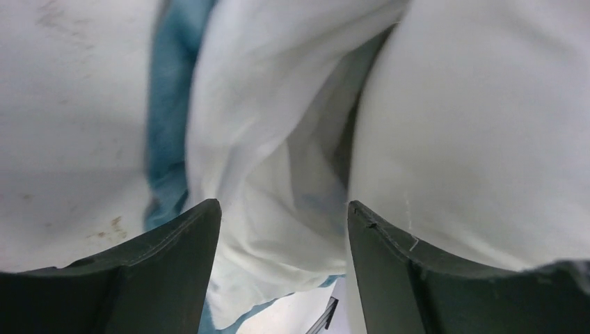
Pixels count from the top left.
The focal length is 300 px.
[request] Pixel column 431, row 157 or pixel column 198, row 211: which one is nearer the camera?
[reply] pixel column 198, row 211
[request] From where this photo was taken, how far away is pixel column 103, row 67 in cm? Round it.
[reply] roughly 12 cm
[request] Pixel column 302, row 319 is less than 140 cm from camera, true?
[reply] yep
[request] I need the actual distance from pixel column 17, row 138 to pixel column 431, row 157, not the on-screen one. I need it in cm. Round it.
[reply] roughly 22 cm
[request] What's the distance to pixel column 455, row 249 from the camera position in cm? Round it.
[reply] roughly 21 cm
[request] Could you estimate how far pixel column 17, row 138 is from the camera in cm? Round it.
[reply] roughly 11 cm
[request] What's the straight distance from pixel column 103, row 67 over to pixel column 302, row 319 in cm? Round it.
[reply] roughly 56 cm
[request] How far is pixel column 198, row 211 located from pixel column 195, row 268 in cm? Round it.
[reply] roughly 2 cm
